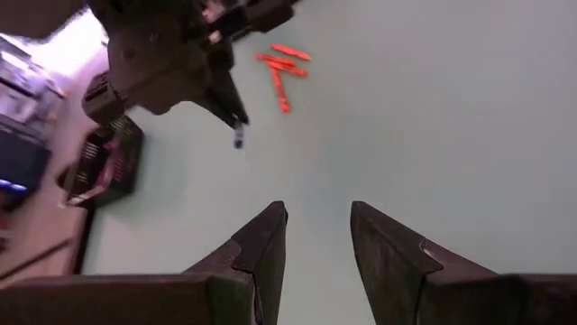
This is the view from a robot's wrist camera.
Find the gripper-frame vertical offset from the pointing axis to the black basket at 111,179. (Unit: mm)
Down by 116 mm.
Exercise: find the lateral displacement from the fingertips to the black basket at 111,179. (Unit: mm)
Left by 286 mm.
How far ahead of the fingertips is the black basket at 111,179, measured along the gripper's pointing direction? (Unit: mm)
312 mm.
